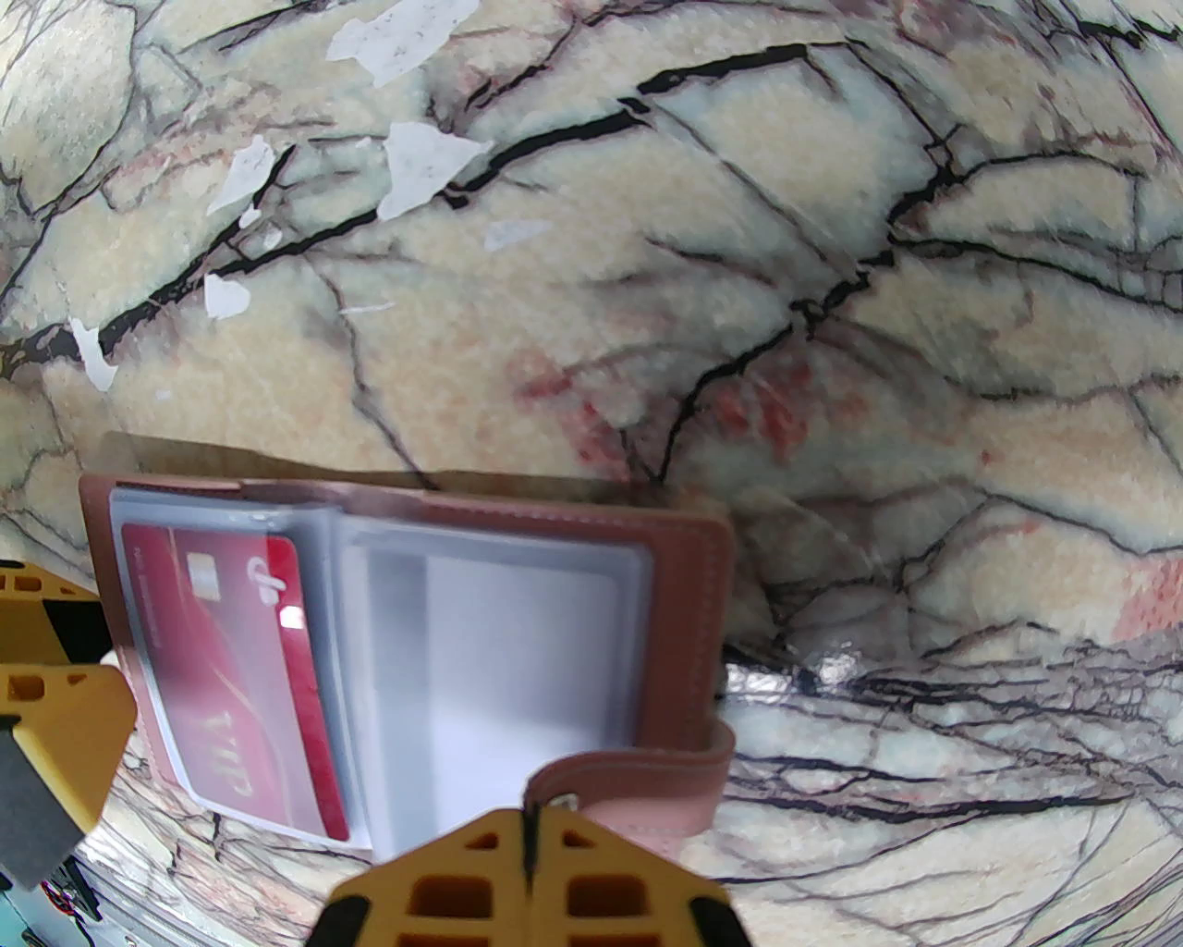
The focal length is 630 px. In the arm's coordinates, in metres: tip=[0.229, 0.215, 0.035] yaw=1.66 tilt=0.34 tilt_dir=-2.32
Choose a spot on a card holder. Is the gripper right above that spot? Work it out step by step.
Card holder: at (651, 777)
Where the gripper would land: (558, 759)
Gap right in the picture ~ 0.015 m
Gap up in the picture ~ -0.006 m
Picture right, in the arm's axes = (cos(yaw), sin(yaw)) = (cos(1.66), sin(1.66)) = (-0.089, 0.996)
Picture up, in the arm's axes = (-sin(yaw), cos(yaw)) = (-0.996, -0.089)
Move = gap right * picture right + gap up * picture up = 0.015 * (-0.089, 0.996) + (-0.006) * (-0.996, -0.089) = (0.005, 0.015) m
New position = tip + move = (0.229, 0.215) + (0.005, 0.015) = (0.234, 0.230) m
Distance to move = sqrt(0.005**2 + 0.015**2) = 0.016 m
Lined up (within 0.02 m)? 0.016 < 0.02, so yes
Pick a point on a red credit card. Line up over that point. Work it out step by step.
Red credit card: at (219, 599)
Where the gripper would land: (558, 759)
Gap right in the picture ~ -0.079 m
Gap up in the picture ~ 0.014 m
Picture right, in the arm's axes = (cos(yaw), sin(yaw)) = (cos(1.66), sin(1.66)) = (-0.089, 0.996)
Picture up, in the arm's axes = (-sin(yaw), cos(yaw)) = (-0.996, -0.089)
Move = gap right * picture right + gap up * picture up = -0.079 * (-0.089, 0.996) + 0.014 * (-0.996, -0.089) = (-0.007, -0.080) m
New position = tip + move = (0.229, 0.215) + (-0.007, -0.080) = (0.222, 0.135) m
Distance to move = sqrt((-0.007)**2 + (-0.080)**2) = 0.080 m
Already lined up (within 0.02 m)? 0.080 >= 0.02, so no
